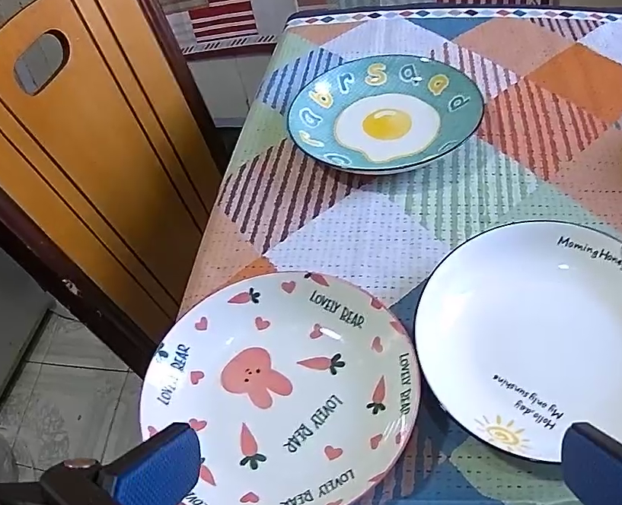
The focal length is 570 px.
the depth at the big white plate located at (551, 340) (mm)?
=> About 383 millimetres.
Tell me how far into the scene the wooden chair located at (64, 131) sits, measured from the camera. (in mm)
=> About 607 millimetres.
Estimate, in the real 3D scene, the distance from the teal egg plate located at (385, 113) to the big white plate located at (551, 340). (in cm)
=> About 30.7 centimetres.
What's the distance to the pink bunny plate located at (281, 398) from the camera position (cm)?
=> About 39.8 centimetres.
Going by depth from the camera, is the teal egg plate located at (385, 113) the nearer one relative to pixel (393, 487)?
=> No.
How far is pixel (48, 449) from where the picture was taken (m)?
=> About 1.246 metres.
